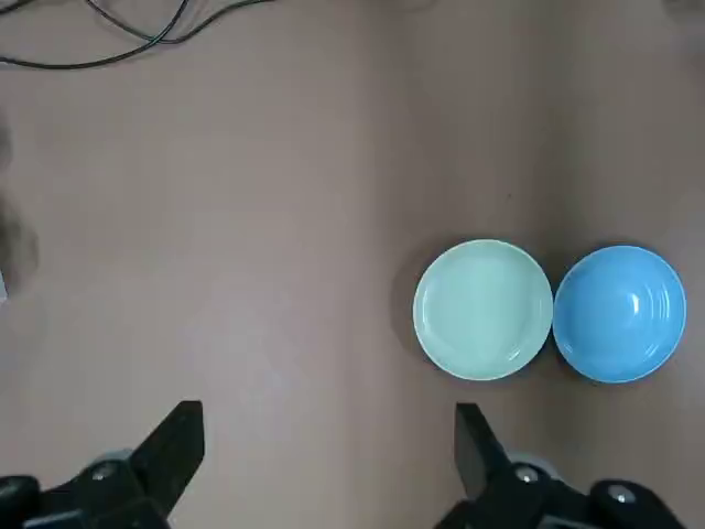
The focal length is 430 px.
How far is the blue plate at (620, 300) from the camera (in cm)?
62.7
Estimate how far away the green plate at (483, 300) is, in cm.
61.4
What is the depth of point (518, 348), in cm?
61.4
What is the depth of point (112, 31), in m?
0.583
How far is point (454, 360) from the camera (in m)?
0.613
